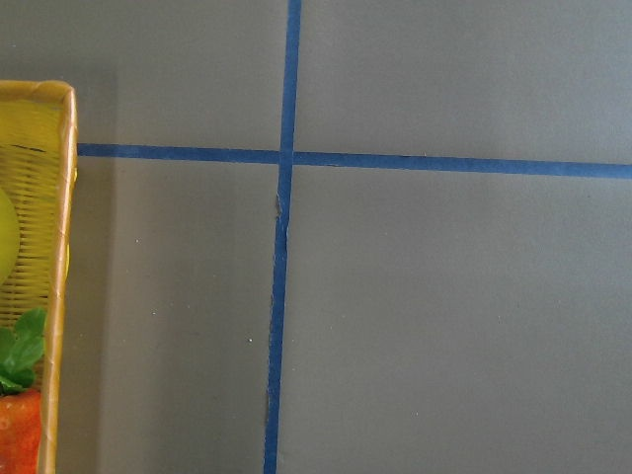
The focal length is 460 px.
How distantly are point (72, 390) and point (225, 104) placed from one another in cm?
25.3

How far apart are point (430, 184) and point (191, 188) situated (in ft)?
0.600

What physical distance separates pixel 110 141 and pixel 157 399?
204mm

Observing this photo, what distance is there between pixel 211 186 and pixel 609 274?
306mm

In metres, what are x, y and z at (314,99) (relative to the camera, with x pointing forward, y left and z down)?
(0.349, 0.002, -0.104)

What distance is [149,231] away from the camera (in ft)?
1.162

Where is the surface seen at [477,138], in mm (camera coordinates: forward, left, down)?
(342, -120, -73)

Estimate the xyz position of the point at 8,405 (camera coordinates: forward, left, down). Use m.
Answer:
(0.316, 0.215, 0.118)

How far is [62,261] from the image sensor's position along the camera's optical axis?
0.962 feet

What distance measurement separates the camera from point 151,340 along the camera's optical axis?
354mm

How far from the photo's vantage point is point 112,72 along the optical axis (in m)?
0.356

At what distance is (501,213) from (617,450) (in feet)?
0.645

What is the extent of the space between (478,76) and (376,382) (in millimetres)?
243

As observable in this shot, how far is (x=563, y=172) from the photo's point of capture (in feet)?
1.113

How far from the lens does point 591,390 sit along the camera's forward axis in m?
0.339

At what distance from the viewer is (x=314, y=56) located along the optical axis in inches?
13.72

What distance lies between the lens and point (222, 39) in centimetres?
35.2

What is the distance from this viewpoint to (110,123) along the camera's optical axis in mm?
356
